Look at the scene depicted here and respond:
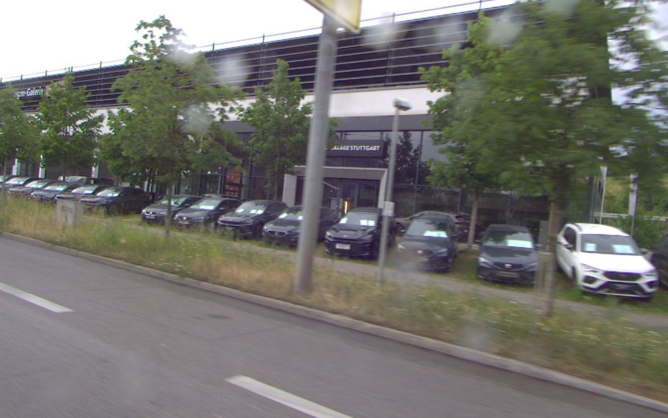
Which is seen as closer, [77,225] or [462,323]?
[462,323]

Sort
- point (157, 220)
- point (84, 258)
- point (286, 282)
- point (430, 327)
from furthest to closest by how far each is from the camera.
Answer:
point (157, 220) → point (84, 258) → point (286, 282) → point (430, 327)

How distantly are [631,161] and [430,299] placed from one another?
12.8ft

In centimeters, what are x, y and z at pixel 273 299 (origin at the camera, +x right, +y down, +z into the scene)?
(-111, 159, 835)

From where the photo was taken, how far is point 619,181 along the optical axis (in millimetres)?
8097

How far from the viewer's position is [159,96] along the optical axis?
13448mm

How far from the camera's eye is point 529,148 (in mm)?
7175

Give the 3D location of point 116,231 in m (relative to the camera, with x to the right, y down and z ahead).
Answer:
(-6.38, 0.62, 13.43)

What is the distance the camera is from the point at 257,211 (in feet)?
64.9

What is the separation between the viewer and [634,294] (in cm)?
1170

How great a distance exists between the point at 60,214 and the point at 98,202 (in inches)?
363

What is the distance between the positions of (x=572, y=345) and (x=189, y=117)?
37.2 ft

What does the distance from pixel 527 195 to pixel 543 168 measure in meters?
1.06

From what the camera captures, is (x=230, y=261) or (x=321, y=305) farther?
(x=230, y=261)

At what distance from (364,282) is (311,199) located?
2399mm

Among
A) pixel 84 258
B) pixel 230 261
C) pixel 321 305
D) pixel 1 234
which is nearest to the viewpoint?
pixel 321 305

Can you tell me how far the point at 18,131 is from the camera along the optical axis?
17.3 metres

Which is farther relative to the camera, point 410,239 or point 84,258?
point 410,239

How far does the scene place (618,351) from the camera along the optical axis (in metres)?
6.39

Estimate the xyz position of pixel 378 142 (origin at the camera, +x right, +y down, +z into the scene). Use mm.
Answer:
(2711, -3882, 28627)

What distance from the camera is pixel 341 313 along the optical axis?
7.73 m

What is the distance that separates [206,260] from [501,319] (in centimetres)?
648

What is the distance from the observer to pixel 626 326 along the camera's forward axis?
7.99 m
